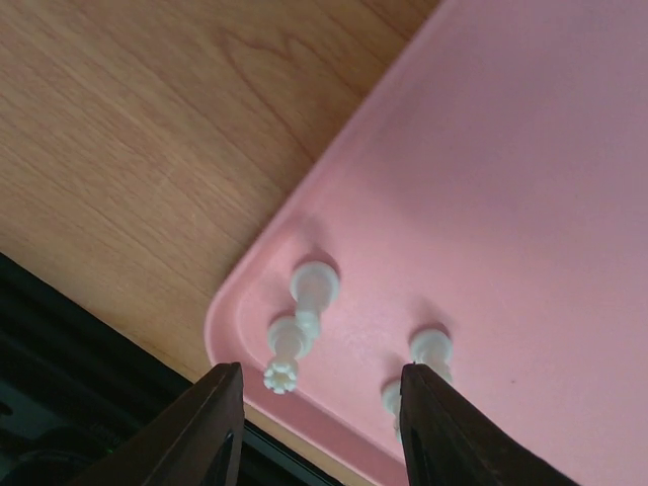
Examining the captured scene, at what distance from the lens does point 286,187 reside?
138 millimetres

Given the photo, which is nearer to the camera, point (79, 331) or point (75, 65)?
point (75, 65)

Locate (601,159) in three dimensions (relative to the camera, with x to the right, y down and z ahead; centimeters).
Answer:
(8.9, -2.7, 12.4)

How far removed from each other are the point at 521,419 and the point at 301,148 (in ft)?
0.458

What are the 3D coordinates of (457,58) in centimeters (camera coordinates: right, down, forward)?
(4.1, -5.6, 11.7)

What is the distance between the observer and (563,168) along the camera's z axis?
126mm

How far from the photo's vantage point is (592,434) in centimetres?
16.0

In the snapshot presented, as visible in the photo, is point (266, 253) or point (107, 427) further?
point (107, 427)

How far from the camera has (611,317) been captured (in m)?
0.142

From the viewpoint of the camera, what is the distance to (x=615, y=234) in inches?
5.19

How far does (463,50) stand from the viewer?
0.382ft

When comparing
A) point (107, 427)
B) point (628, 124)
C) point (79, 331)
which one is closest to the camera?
point (628, 124)

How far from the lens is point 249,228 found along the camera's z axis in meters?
0.143

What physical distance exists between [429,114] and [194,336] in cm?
12.2

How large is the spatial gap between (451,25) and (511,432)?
15.6 cm

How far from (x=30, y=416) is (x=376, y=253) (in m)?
0.177

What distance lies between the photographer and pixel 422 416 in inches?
2.98
